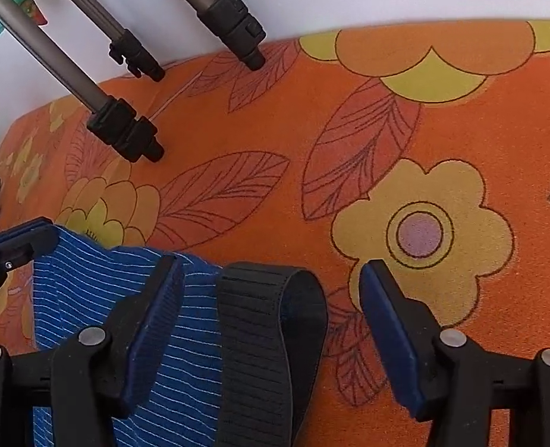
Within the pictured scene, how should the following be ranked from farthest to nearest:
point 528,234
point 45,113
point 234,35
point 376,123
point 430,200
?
point 45,113 → point 234,35 → point 376,123 → point 430,200 → point 528,234

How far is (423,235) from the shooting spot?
129 mm

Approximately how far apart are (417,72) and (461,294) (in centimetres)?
10.5

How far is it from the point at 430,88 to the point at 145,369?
157 mm

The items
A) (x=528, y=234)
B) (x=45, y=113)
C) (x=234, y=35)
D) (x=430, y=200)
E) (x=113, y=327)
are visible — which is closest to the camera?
(x=113, y=327)

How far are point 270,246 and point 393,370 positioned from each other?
0.286 feet

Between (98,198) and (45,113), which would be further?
(45,113)

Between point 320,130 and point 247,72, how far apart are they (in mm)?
80

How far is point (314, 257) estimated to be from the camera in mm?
148

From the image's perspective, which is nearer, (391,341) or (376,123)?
(391,341)

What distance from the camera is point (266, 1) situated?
188 mm

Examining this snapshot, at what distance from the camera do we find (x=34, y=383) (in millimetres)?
63

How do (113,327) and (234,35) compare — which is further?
(234,35)

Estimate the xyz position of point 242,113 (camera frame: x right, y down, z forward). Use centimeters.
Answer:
(-1.8, -6.3, 20.3)

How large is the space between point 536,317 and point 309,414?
8.7 centimetres

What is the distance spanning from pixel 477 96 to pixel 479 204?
51 millimetres

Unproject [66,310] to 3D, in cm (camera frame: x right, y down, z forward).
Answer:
(-13.0, 5.9, 20.1)

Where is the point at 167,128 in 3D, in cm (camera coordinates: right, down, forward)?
(-7.3, -6.4, 23.7)

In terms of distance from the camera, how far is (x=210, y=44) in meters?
0.24

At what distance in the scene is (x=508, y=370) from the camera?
7.1 centimetres

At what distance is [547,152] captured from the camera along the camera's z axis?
0.369ft

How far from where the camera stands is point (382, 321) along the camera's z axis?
9.5 centimetres

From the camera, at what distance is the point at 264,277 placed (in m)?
0.13
